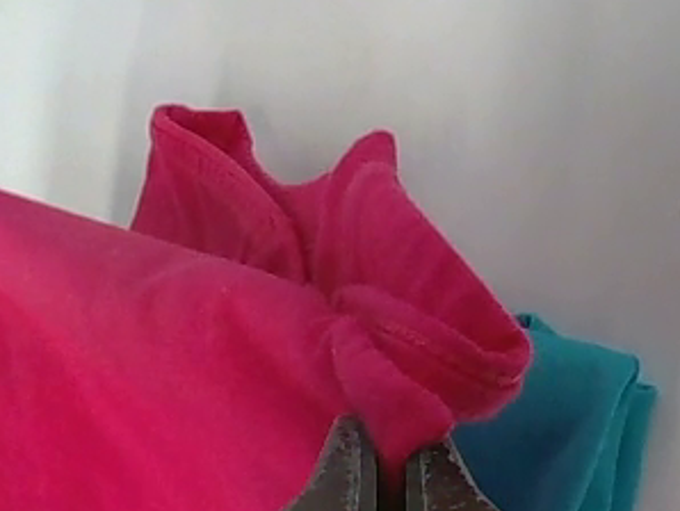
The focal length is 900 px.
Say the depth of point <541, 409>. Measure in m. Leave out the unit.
0.271
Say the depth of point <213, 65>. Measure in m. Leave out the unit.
0.405
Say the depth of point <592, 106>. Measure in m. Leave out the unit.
0.298
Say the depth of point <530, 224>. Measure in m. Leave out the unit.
0.302
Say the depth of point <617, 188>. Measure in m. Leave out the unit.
0.287
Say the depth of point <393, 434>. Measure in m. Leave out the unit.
0.127
